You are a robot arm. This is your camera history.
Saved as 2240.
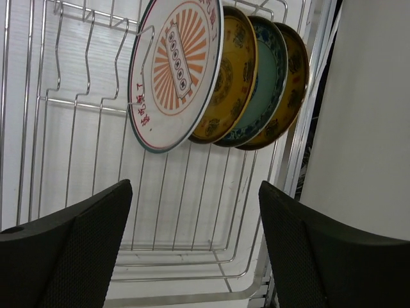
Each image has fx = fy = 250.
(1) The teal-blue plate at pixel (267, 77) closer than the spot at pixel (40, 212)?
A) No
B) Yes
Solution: B
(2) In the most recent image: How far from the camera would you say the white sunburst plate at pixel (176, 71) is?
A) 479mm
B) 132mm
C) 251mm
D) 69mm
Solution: C
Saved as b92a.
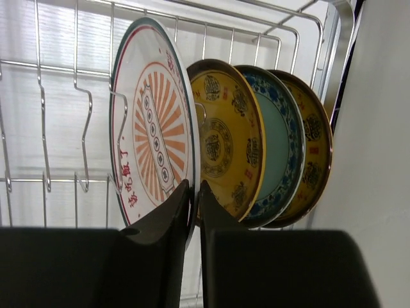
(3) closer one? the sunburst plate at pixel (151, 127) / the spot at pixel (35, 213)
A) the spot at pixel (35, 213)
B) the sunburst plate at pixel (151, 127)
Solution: B
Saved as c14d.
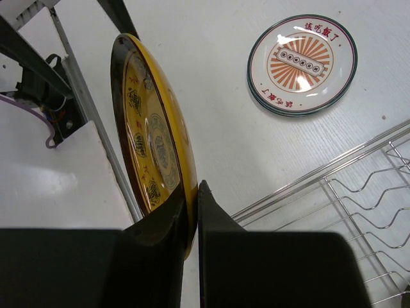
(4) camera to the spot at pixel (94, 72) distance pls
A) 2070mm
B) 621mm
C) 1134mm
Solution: B
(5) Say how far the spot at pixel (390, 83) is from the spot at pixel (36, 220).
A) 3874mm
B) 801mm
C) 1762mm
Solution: B
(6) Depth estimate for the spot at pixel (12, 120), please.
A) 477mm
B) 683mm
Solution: B
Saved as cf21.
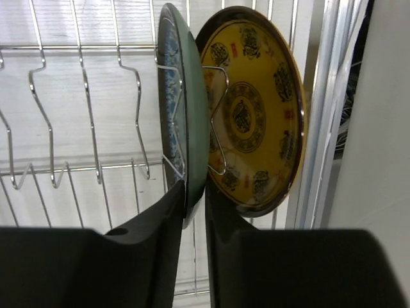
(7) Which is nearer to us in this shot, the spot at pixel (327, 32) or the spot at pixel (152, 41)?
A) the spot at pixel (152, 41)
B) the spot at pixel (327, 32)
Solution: A
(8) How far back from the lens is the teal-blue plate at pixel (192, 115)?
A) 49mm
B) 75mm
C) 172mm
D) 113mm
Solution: D
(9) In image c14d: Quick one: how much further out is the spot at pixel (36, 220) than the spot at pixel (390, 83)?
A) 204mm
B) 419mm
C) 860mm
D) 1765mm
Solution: A
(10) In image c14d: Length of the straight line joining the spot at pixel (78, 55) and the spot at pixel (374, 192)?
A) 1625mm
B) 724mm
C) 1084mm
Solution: B
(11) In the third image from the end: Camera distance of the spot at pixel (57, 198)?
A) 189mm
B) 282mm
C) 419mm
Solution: B
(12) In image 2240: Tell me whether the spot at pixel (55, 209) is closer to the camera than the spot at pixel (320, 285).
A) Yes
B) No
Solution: B
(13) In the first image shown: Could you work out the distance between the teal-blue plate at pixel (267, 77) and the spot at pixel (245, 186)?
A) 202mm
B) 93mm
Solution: A
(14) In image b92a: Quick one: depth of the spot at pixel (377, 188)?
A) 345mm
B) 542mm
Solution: A
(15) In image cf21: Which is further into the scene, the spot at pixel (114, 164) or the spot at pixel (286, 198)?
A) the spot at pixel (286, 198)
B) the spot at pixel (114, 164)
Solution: A
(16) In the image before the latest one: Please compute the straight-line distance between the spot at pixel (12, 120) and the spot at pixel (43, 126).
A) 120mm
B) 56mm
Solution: A
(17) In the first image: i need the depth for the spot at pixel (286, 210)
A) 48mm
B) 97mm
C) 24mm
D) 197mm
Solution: B
